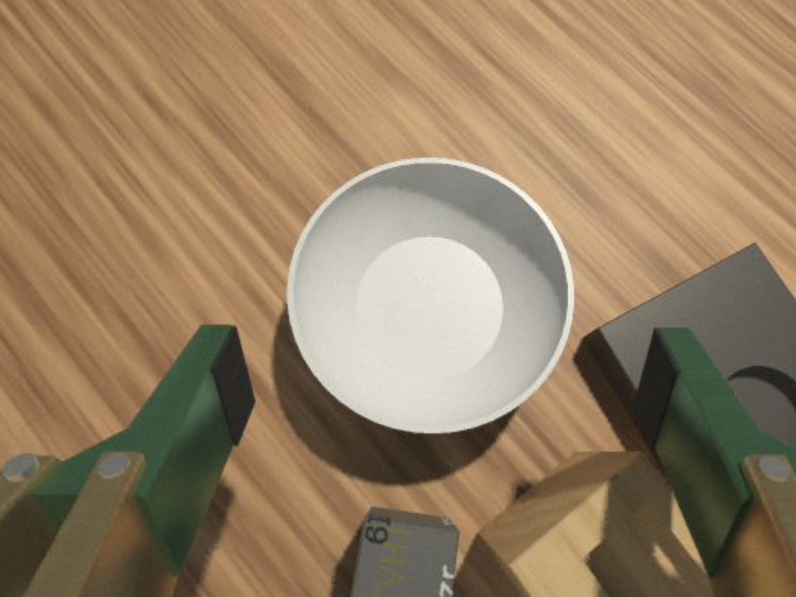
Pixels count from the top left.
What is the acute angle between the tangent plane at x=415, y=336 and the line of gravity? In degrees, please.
90 deg

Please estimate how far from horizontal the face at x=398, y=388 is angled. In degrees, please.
44 deg

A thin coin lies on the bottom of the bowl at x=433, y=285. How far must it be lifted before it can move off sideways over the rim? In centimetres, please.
2.3 centimetres

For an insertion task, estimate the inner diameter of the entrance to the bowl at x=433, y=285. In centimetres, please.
8.2 centimetres

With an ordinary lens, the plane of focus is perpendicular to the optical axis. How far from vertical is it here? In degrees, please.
75 deg

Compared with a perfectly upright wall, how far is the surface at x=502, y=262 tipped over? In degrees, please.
47 deg

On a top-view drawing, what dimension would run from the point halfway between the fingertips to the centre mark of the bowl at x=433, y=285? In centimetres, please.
2.9 centimetres

